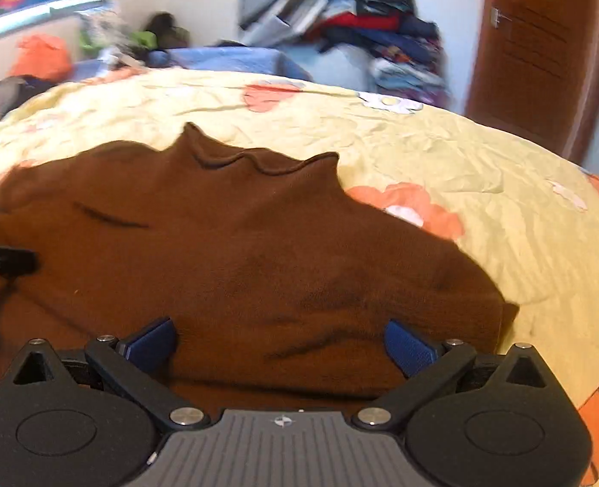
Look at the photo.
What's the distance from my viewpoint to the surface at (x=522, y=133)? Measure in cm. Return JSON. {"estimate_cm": 173.9}
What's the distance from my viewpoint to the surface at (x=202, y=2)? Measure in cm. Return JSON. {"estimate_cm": 200.0}
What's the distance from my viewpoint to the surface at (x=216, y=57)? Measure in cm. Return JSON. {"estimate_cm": 77.3}
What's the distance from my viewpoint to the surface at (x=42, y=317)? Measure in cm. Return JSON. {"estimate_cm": 13.4}
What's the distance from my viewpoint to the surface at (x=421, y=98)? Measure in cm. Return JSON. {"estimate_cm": 163.7}
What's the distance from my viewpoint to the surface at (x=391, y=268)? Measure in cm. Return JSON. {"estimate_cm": 17.4}
